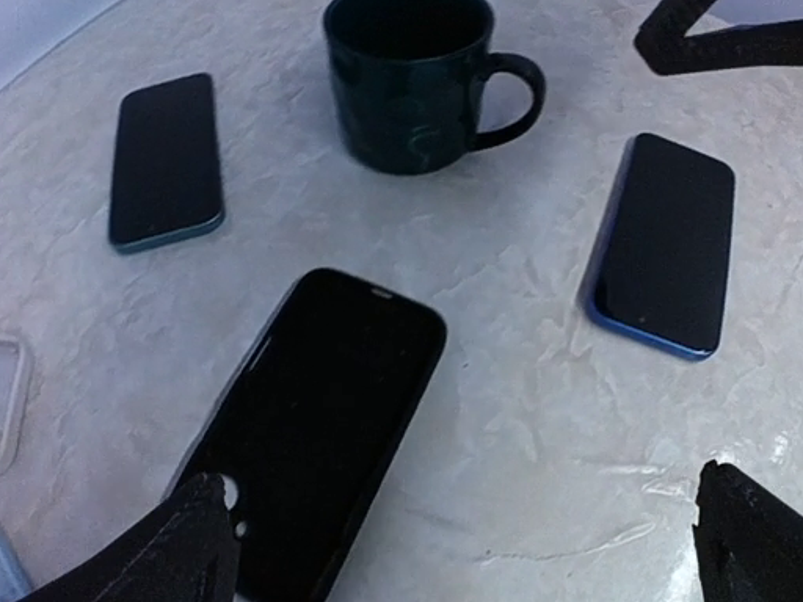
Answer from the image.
Laterally, the phone located at x=167, y=199 lies away from the gripper tips by 16.5 cm to the left.
The approach-axis offset between the TCP and the phone located at x=167, y=199 is 20.4 cm.
The range from the camera to the dark mug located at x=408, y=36 is 31.8 cm.
The lateral and vertical move bringing the gripper in line with the dark mug is 2.9 cm to the left and 5.3 cm up.
